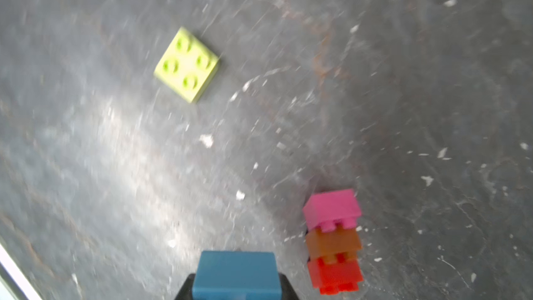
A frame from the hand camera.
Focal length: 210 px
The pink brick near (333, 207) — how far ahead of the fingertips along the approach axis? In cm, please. 6.3 cm.
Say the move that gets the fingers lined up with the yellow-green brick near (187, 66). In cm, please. Left: 3.8 cm, up: 7.9 cm.
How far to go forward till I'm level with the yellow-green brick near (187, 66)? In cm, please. 9.5 cm.
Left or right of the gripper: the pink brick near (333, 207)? Right.
